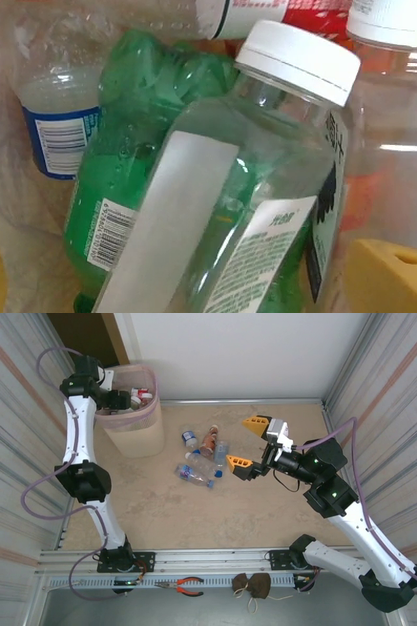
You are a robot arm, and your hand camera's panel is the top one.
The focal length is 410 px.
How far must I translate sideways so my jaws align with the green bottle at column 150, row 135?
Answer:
8 mm left
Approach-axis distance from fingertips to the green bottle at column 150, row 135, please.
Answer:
75 mm
